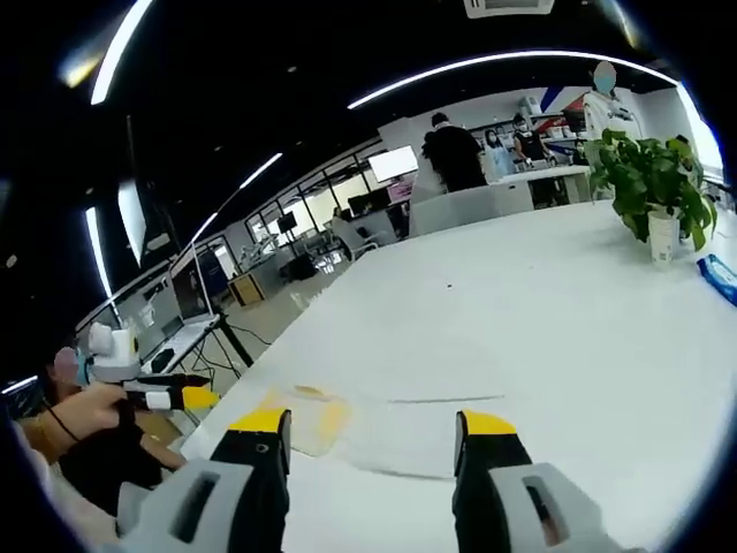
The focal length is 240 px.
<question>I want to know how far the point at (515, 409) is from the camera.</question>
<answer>22 centimetres.</answer>
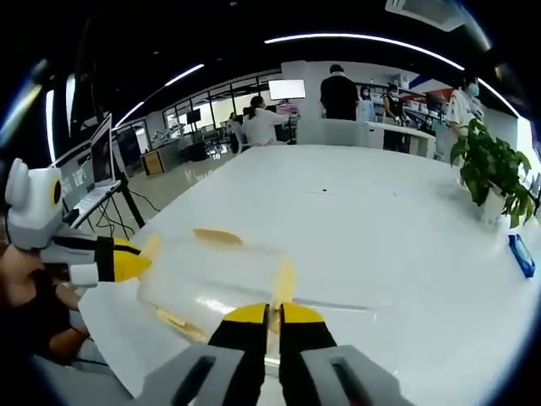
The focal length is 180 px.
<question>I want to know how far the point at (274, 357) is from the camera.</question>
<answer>16 centimetres.</answer>
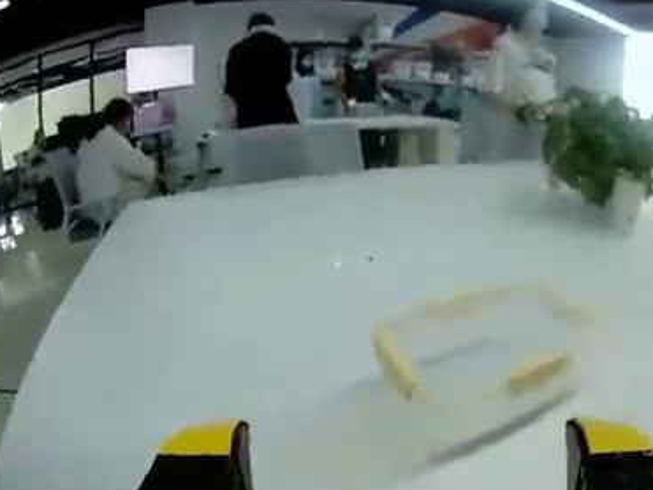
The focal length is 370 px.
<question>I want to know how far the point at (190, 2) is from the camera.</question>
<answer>366 centimetres.</answer>
